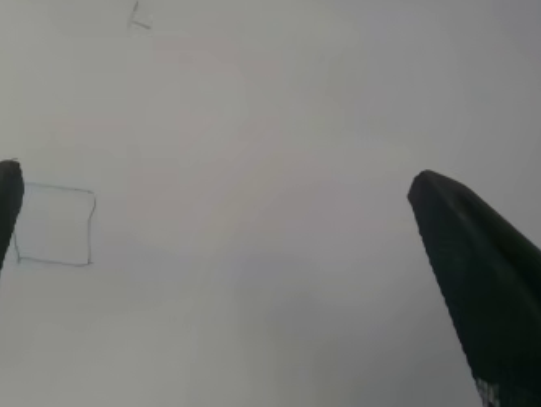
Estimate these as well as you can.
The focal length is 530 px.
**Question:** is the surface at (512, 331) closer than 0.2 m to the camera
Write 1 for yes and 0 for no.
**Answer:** 1

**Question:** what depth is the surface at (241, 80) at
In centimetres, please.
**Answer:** Close to 33.3 cm.

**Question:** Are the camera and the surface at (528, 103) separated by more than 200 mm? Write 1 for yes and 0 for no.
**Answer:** 1

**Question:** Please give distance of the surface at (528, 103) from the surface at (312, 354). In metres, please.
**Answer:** roughly 0.216 m

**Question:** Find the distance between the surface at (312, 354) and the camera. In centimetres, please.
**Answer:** The depth is 35.7 cm.

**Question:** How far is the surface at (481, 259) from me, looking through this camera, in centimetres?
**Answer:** Depth: 10.6 cm.

